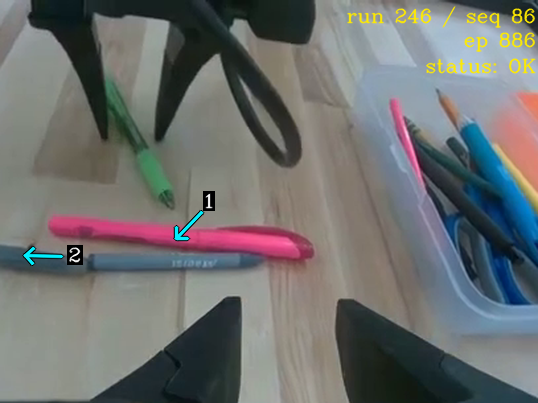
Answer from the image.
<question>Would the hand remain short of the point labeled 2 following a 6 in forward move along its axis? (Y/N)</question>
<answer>N</answer>
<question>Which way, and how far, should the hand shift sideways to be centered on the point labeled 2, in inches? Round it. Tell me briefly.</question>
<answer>Something like 5 in left.</answer>
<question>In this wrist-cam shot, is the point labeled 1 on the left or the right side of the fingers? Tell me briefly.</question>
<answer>Pretty sure it's left.</answer>
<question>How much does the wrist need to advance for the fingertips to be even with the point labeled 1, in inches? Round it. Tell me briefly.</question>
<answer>Close to 4 in.</answer>
